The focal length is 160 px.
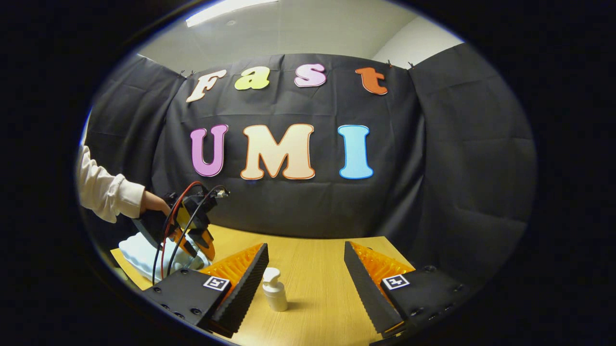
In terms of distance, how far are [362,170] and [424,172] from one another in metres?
0.43

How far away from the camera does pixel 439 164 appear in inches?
24.43

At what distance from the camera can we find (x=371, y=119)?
74.2 centimetres

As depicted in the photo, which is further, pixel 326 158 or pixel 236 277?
pixel 326 158

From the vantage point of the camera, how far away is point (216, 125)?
28.40 inches

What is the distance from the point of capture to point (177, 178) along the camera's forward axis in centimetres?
72.6

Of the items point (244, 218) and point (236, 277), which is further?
point (244, 218)

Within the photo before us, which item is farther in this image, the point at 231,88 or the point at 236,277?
the point at 231,88

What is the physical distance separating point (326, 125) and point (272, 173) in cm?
38.7

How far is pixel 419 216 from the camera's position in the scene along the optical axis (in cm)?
71.8

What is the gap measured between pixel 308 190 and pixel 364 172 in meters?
0.29

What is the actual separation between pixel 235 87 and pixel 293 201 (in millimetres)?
883

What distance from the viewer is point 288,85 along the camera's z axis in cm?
76.9

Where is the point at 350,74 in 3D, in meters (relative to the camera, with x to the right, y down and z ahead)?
(0.272, -0.772, 0.763)

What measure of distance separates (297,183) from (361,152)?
0.36 metres

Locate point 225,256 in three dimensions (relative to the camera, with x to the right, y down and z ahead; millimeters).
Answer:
(-342, 369, 487)

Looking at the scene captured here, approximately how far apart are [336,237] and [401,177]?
50.5 centimetres

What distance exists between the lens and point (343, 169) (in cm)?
71.5

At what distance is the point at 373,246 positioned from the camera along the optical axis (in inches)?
23.77

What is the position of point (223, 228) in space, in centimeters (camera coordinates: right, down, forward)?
(-49.0, 33.2, 74.0)

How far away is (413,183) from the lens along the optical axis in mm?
726
